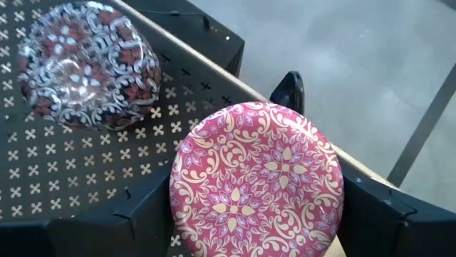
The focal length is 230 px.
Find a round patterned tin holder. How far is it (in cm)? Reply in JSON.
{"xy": [257, 181], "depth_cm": 8.1}
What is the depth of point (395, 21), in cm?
116.2
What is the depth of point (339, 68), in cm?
111.9
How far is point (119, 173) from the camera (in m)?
0.271
